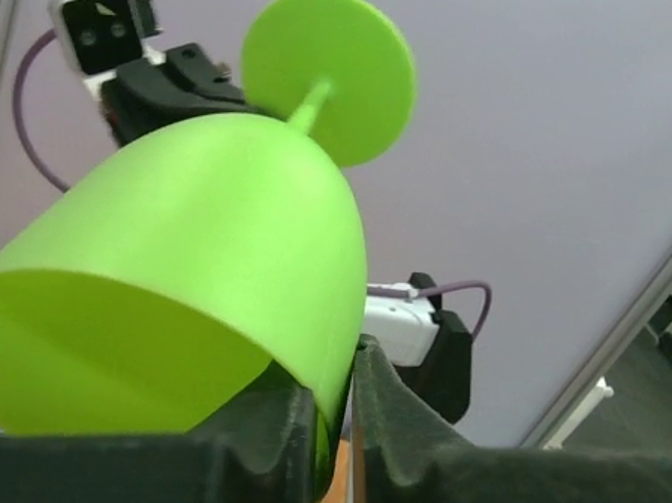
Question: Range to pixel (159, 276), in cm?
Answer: 9.6

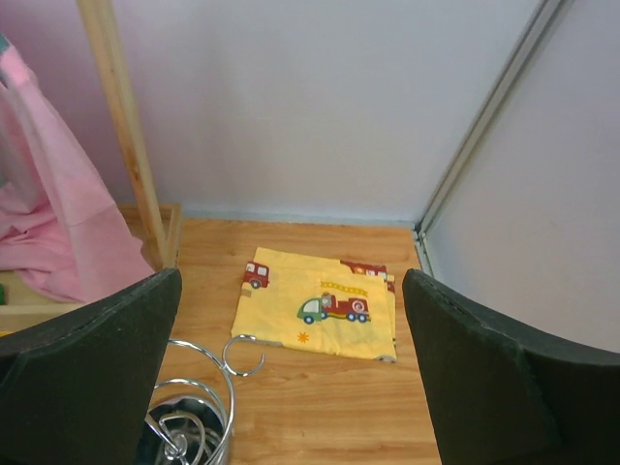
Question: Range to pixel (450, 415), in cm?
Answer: 10.3

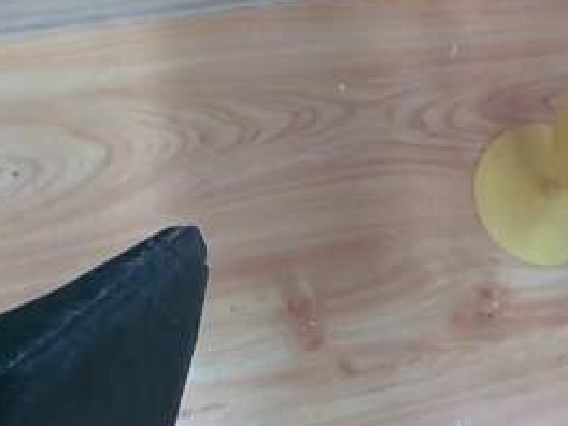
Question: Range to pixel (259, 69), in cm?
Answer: 43.0

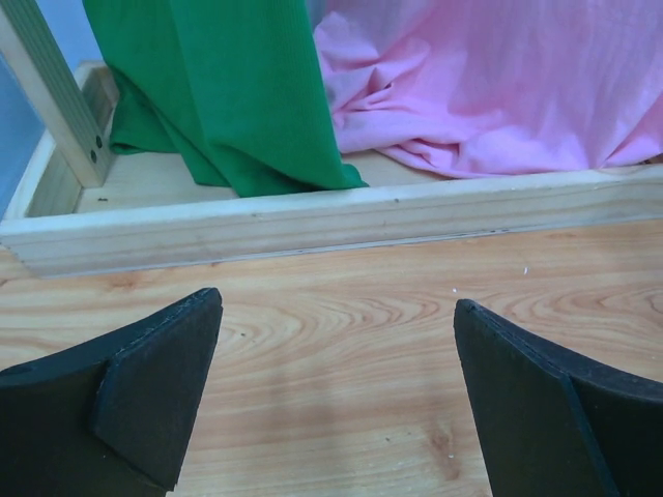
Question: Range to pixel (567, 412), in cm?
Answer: 7.6

